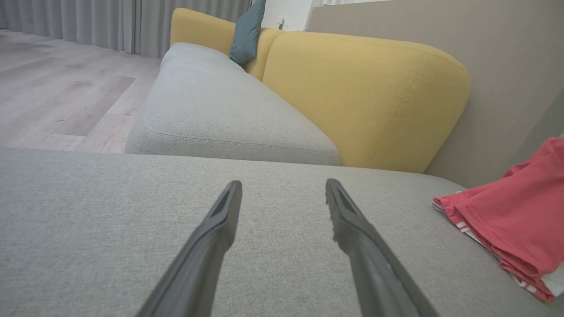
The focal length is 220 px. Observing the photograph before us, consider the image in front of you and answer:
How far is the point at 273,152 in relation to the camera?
0.54 meters

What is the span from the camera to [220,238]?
76 millimetres

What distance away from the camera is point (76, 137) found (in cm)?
89.2

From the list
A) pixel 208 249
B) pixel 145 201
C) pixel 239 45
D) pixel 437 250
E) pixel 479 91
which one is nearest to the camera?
pixel 208 249

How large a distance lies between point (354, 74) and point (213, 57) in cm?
129.8

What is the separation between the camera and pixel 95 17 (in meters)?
2.48

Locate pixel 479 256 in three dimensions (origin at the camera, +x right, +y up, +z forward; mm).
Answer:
(263, -117, 275)

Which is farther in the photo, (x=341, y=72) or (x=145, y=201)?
(x=341, y=72)

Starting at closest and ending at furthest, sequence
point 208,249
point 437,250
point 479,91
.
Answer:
point 208,249 < point 437,250 < point 479,91

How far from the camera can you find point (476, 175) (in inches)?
25.47

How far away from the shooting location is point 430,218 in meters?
0.32

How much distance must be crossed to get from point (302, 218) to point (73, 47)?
132.32 inches

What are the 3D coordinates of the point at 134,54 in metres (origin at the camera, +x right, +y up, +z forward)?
(-1.930, 1.490, 2.750)

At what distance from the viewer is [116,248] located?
16.1 cm

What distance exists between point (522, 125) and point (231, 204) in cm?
83.3

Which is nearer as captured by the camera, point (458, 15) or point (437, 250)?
point (437, 250)

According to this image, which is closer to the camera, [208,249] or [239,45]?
[208,249]

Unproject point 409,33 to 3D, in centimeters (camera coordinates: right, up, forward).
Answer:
(52.6, 55.5, 86.4)

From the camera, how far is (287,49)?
3.805 ft

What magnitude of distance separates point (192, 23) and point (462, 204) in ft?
8.99

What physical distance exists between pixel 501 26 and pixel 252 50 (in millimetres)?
1373

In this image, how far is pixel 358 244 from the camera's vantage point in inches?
2.82

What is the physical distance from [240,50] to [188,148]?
1.48 metres
